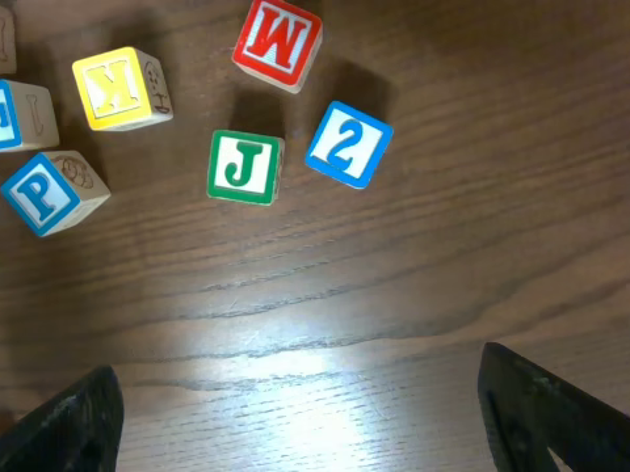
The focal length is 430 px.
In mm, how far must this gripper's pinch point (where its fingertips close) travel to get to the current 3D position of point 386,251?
140

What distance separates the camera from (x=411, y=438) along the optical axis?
0.25 meters

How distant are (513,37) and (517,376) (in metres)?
0.18

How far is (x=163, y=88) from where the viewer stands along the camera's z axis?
0.20m

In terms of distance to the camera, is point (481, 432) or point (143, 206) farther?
point (481, 432)

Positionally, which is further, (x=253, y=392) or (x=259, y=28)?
(x=253, y=392)

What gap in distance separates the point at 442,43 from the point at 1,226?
0.823 feet

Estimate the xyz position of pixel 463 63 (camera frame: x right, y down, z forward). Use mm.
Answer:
(70, -82, 205)

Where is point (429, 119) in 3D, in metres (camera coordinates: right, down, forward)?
(0.056, -0.057, 0.211)

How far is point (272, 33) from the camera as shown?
17.5 cm

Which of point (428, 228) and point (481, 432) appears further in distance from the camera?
point (481, 432)

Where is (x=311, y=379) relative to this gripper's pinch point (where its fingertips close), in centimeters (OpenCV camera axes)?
(0.5, 4.7, 14.7)

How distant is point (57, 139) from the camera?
0.693 ft

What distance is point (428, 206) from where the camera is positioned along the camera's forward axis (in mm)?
220

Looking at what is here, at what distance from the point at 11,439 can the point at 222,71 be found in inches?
7.24

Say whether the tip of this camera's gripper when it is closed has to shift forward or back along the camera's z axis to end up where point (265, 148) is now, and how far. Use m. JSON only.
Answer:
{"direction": "forward", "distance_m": 0.090}

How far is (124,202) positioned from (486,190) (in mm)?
187

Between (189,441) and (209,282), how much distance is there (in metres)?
0.10

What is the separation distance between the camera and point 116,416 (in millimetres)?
89

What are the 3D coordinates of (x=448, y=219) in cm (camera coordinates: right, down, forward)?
(6.7, -0.8, 22.1)

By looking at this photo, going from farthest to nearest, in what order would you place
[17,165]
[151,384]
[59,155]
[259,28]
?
[151,384] → [17,165] → [59,155] → [259,28]

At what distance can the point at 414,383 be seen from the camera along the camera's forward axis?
0.24m

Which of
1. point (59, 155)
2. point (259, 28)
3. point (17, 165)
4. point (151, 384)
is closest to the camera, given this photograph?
point (259, 28)

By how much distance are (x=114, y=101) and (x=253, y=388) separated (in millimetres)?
169

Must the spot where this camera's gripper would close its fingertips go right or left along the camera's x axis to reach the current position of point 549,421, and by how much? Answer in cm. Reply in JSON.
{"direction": "right", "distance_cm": 4.5}

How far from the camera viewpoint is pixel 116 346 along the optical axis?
0.785 ft

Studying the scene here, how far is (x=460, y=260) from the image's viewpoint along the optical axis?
0.740 feet
